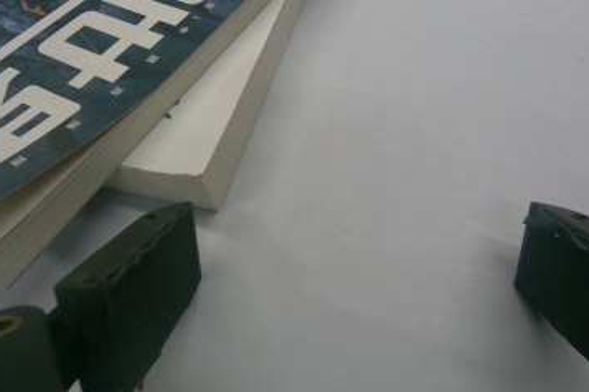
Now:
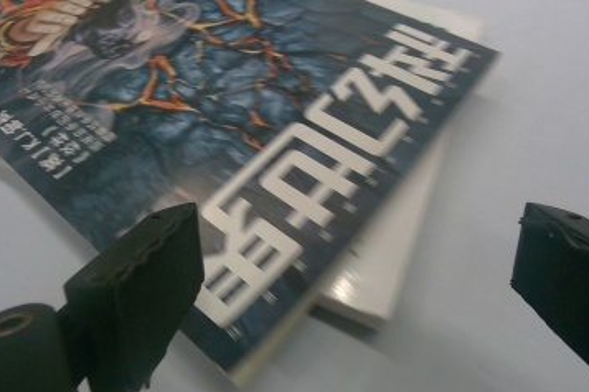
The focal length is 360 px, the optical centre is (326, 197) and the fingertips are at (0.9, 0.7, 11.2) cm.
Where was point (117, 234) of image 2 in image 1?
out of view
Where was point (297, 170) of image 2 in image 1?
[90, 30]
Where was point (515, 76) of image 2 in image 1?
out of view
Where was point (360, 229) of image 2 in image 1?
[167, 81]
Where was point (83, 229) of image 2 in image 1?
out of view
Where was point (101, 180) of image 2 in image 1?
out of view
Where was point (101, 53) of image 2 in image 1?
out of view
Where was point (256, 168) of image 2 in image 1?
[34, 35]
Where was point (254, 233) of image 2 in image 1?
[21, 101]
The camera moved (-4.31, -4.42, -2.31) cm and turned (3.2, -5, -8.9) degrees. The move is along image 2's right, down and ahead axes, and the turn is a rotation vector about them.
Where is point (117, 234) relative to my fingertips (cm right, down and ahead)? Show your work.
Same point in image 1: out of view, so can't triangulate
Estimated depth ≈ 12.5 cm
Right of the camera = (x - centre x) × depth / focal length = (117 - 326) × 12.5 / 360 = -7.3 cm
Down from the camera = (y - centre y) × depth / focal length = (234 - 197) × 12.5 / 360 = 1.3 cm
From the fingertips = (right, down, depth) - fingertips = (-7.3, 1.3, 12.5) - (0.9, 0.7, 11.2) = (-8.2, 0.6, 1.3) cm
Between the fingers? no
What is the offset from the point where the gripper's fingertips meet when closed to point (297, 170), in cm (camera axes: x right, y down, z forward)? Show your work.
Same point in image 1: (90, 30)
Lens distortion: small
Corrected for the turn = (90, 30) rotated by (-3.2, 5, 8.9) degrees = (162, 32)
Disparity in y = 32 - 170 = -138 px
Pixels from centre = 32 - 197 = -165 px
Depth = (focal length × move down - pixels from centre × move ahead) / disparity = (360 × (-4.42) - (-165) × (-2.31)) / (-138) = (-1591.2 - 381.15) / (-138) = -1972.35 / (-138) = 14.3 cm
Right of the camera = (x - centre x) × depth / focal length = (297 - 326) × 14.3 / 360 = -1.2 cm
Down from the camera = (y - centre y) × depth / focal length = (170 - 197) × 14.3 / 360 = -1.1 cm
From the fingertips = (right, down, depth) - fingertips = (-1.2, -1.1, 14.3) - (0.9, 0.7, 11.2) = (-2.1, -1.8, 3.1) cm
Between the fingers? no
